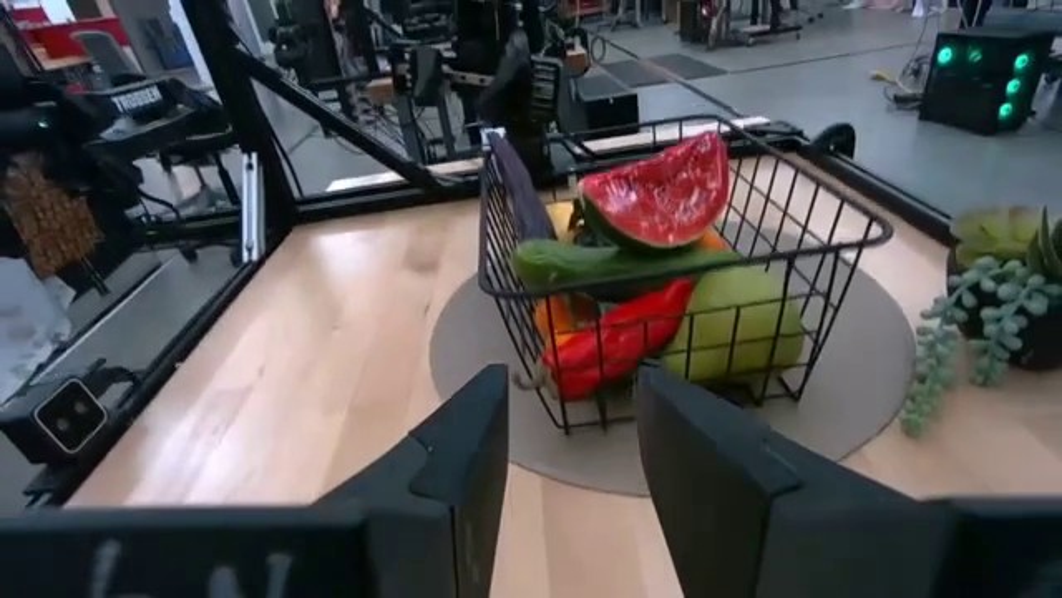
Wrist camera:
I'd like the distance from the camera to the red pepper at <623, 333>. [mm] 355mm from the camera.
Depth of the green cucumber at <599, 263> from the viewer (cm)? Depth: 39.1cm.
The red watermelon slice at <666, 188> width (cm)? Close to 6.6cm.
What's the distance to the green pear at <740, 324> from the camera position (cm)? It's roughly 33.4cm from the lens.
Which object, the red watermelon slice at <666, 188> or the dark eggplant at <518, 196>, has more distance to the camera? The farther one is the dark eggplant.
